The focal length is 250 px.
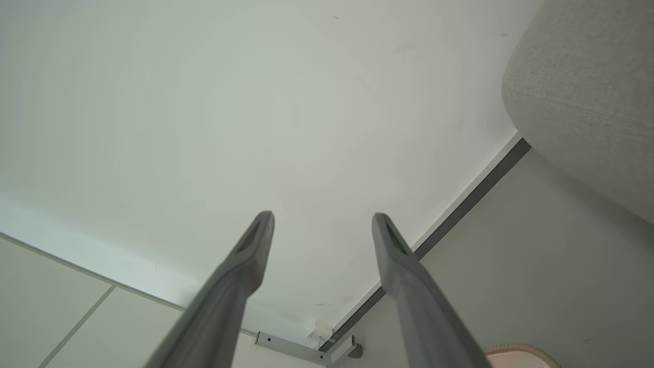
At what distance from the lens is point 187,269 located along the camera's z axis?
0.97 m

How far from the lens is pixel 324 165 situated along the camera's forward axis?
0.71 meters

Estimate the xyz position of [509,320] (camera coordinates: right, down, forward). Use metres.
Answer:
(0.394, 0.247, 0.520)

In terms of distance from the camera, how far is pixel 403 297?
77mm

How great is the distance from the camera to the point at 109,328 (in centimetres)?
73.0

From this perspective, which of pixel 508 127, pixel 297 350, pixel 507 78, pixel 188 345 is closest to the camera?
pixel 188 345

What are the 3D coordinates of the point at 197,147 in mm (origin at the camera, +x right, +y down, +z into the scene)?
(-359, -160, 704)

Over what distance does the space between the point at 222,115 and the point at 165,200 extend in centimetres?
36.4

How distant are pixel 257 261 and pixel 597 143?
0.33 metres

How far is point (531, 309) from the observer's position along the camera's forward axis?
486 millimetres

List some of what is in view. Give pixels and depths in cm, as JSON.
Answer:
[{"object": "seat", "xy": [587, 92], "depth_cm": 22.6}]

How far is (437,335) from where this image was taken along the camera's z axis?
0.06 metres

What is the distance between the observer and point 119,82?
61.8 cm

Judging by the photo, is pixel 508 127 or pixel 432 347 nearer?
pixel 432 347

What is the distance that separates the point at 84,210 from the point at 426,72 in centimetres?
115.6

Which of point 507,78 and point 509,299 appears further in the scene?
point 509,299

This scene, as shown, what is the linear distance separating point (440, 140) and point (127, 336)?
106.8 centimetres

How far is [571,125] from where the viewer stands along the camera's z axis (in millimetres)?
253
